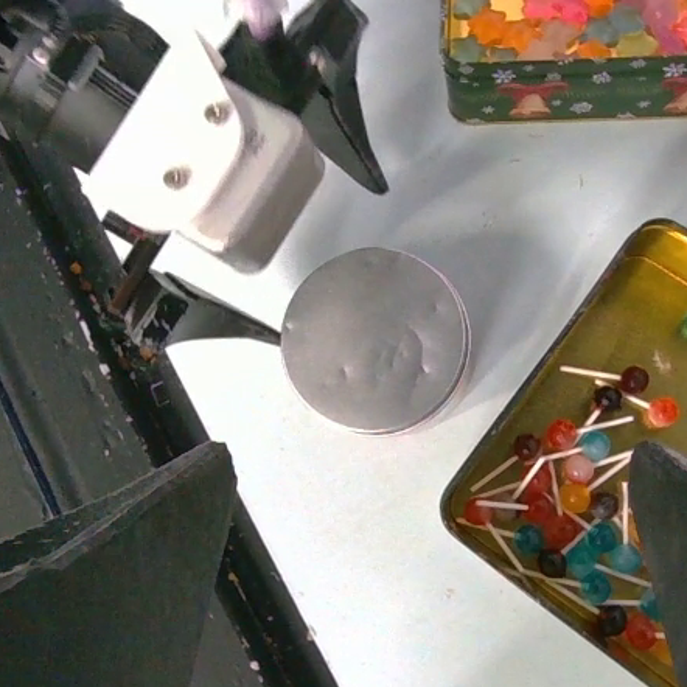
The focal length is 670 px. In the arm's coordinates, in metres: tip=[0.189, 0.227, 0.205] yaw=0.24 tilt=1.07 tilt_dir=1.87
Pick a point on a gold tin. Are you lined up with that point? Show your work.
Gold tin: pixel (670, 271)
Spot straight below the gripper: (469, 477)
Gap right in the image ≈ 0.103 m
Gap up in the image ≈ 0.104 m
Image right, in the arm's axes = (cos(yaw), sin(yaw)) = (cos(0.24), sin(0.24)) = (0.971, 0.238)
Image up, in the arm's axes = (-sin(yaw), cos(yaw)) = (-0.238, 0.971)
Move = gap right × image right + gap up × image up = 0.103 × (0.971, 0.238) + 0.104 × (-0.238, 0.971) = (0.075, 0.125) m
Goal = tip + move = (0.189, 0.227) + (0.075, 0.125) = (0.264, 0.352) m
Distance to move = √(0.075² + 0.125²) = 0.146 m
Lined up (within 0.02 m)? 0.146 ≥ 0.02, so no
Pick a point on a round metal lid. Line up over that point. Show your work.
Round metal lid: pixel (378, 333)
Spot straight below the gripper: (469, 477)
Gap right in the image ≈ -0.037 m
Gap up in the image ≈ 0.060 m
Image right, in the arm's axes = (cos(yaw), sin(yaw)) = (cos(0.24), sin(0.24)) = (0.971, 0.238)
Image up, in the arm's axes = (-sin(yaw), cos(yaw)) = (-0.238, 0.971)
Move = gap right × image right + gap up × image up = -0.037 × (0.971, 0.238) + 0.060 × (-0.238, 0.971) = (-0.050, 0.049) m
Goal = tip + move = (0.189, 0.227) + (-0.050, 0.049) = (0.139, 0.276) m
Distance to move = √((-0.050)² + 0.049²) = 0.070 m
Already lined up (within 0.02 m)? 0.070 ≥ 0.02, so no
